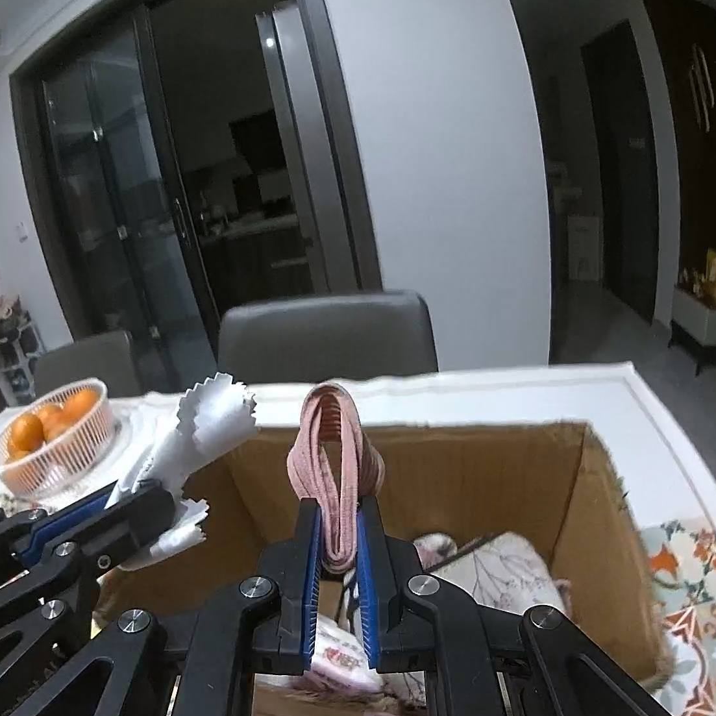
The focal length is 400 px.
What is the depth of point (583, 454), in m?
0.186
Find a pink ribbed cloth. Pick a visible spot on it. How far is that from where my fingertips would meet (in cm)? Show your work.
Where the fingertips would meet: pixel (338, 513), depth ≈ 12.9 cm
Pink ribbed cloth: pixel (328, 411), depth ≈ 13.4 cm
Ahead = object depth - fingertip depth = 13.4 - 12.9 = 0.5 cm
Right of the fingertips ≈ -0.4 cm
Down from the fingertips ≈ -3.4 cm
Straight-line distance = sqrt(ahead^2 + right^2 + down^2) = sqrt(0.5^2 + (-0.4)^2 + (-3.4)^2) = 3.5 cm
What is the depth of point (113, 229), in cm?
149.1
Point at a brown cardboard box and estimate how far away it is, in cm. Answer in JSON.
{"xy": [548, 484], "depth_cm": 20.7}
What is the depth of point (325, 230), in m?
1.418
